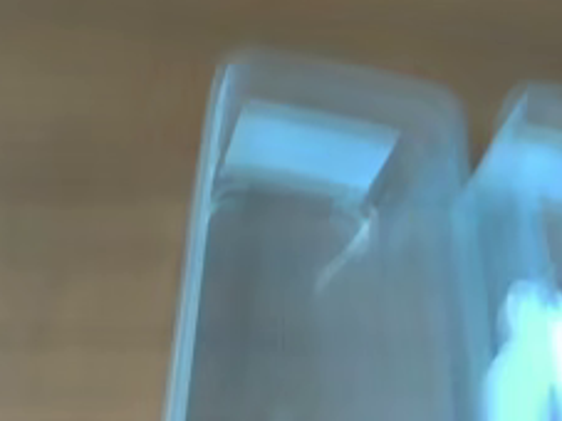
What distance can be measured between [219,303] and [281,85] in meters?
0.123

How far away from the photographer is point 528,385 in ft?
1.517

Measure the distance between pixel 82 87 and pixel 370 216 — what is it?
7.73 inches

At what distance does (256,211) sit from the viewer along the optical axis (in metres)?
0.480

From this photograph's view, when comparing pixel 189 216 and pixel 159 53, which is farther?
pixel 159 53

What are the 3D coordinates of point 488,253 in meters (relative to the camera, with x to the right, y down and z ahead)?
(0.126, 0.026, 0.506)

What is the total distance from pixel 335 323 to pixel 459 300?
0.080 metres

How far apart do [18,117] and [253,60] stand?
0.538 feet

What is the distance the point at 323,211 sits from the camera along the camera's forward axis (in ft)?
1.617

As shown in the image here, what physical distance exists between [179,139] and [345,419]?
19.4 centimetres

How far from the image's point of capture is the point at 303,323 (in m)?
0.448

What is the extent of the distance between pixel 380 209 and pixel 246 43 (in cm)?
15.1

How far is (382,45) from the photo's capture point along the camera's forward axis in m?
0.589

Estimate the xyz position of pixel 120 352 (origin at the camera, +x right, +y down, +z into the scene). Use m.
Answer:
(-0.084, 0.073, 0.412)

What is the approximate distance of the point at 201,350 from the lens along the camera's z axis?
1.391 ft

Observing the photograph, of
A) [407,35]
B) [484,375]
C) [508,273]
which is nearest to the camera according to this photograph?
[484,375]

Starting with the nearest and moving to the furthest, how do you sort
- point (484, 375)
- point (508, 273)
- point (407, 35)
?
point (484, 375), point (508, 273), point (407, 35)

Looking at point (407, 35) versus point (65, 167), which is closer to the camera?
point (65, 167)

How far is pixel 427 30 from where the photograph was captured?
2.001ft

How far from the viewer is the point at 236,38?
0.555m

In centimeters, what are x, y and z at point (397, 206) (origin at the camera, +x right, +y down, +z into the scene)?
(7.1, -0.3, 50.9)

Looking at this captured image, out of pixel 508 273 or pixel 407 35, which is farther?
pixel 407 35

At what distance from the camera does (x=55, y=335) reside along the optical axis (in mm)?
407
